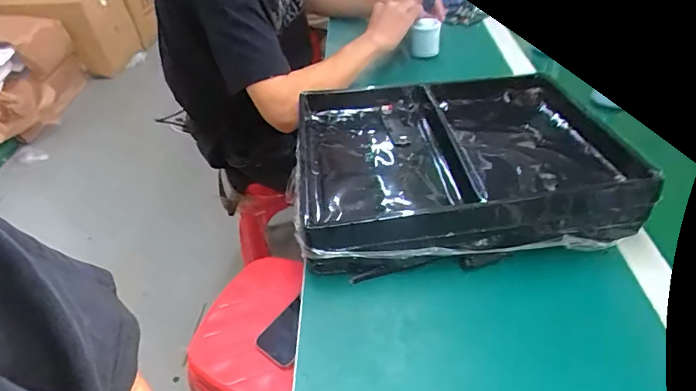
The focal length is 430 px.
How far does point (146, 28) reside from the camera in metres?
2.555

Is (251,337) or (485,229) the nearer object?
(485,229)

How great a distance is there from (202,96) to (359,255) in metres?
0.621

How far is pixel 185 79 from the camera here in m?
0.889

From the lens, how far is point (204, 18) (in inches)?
25.96

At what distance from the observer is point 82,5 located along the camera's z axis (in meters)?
2.340

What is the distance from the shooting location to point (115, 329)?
32.5 centimetres

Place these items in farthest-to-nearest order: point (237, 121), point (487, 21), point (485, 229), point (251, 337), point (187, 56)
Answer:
point (487, 21), point (237, 121), point (187, 56), point (251, 337), point (485, 229)

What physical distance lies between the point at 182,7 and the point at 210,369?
0.592 meters

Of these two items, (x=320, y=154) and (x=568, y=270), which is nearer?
(x=568, y=270)

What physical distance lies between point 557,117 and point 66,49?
8.295 feet

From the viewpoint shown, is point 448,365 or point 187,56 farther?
point 187,56

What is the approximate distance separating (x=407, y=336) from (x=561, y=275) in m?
0.183

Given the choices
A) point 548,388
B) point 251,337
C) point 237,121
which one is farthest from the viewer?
point 237,121

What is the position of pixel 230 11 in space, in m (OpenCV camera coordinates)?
(-0.180, -0.283, 0.660)

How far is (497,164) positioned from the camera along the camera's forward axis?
534 mm

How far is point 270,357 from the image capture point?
0.706m

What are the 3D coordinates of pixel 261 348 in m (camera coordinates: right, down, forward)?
(-0.148, 0.260, 0.732)

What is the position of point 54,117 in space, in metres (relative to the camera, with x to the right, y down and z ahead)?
(-1.410, -0.377, 2.069)

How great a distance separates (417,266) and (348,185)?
0.426 ft

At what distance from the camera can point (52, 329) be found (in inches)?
9.63

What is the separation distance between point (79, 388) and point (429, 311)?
299 mm

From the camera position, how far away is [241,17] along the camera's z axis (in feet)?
2.210
